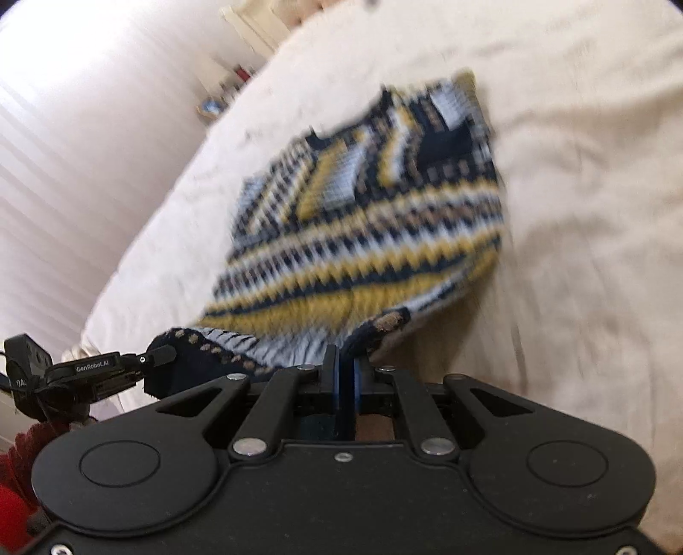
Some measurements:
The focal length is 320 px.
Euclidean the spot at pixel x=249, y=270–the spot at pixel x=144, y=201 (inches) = 60.2
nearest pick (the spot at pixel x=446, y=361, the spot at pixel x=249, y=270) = spot at pixel x=446, y=361
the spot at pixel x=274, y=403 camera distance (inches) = 2.9
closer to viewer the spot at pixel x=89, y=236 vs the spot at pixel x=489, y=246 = spot at pixel x=489, y=246
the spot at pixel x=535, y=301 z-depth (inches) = 7.8
